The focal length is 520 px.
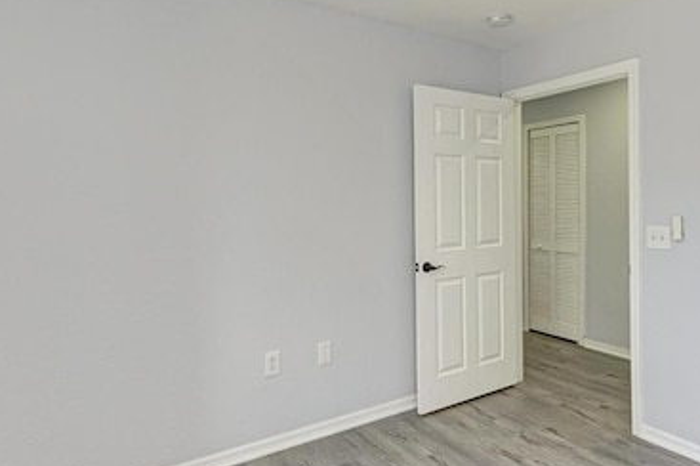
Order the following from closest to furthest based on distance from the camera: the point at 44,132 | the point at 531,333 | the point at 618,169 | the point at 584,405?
1. the point at 44,132
2. the point at 584,405
3. the point at 618,169
4. the point at 531,333

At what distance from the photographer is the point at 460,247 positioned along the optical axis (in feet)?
10.9

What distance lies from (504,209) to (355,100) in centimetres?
132

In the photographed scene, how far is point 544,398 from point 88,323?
272 cm

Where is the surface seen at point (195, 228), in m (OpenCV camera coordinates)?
(-0.73, -0.03, 2.56)

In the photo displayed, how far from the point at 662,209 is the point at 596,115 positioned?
6.45ft

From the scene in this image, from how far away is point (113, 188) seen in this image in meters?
2.36

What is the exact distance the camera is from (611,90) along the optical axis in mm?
4136

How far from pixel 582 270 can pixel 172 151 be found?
365 cm

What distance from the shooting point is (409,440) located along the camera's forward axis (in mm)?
2914

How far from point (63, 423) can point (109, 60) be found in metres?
1.55

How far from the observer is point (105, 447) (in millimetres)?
2419

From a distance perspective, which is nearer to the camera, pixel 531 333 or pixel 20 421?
pixel 20 421

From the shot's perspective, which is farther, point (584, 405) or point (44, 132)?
point (584, 405)

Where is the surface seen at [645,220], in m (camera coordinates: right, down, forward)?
(1.63, -0.07, 2.72)

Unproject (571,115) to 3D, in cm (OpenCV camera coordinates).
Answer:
(205, -109, 453)

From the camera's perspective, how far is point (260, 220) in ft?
8.96

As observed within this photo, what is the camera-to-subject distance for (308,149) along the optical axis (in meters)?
2.85

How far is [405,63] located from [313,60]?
2.13ft

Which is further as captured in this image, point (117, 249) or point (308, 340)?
point (308, 340)

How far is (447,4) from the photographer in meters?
2.78

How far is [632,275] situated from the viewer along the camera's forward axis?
283cm

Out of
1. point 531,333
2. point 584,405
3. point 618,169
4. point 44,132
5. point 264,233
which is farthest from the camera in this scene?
point 531,333
